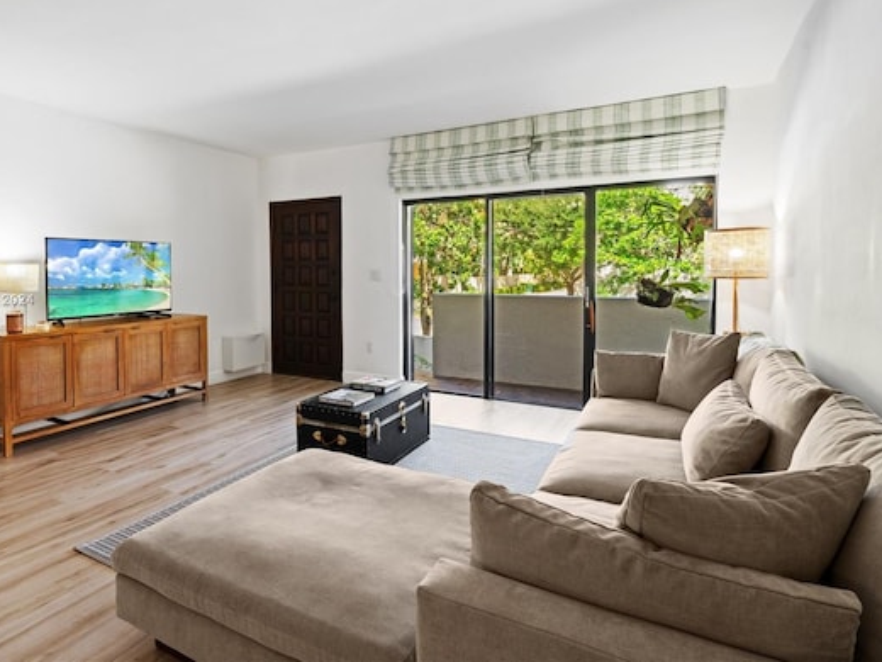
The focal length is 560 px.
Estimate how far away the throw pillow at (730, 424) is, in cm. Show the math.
Endpoints: (725, 380), (724, 476)
Physical span: about 29.7 cm
Span in the image = sqrt((725 - 724)^2 + (476 - 380)^2) = 96 px
Distance from the camera = focal length * physical span / span in the image = 560 * 29.7 / 96 = 173.2 cm
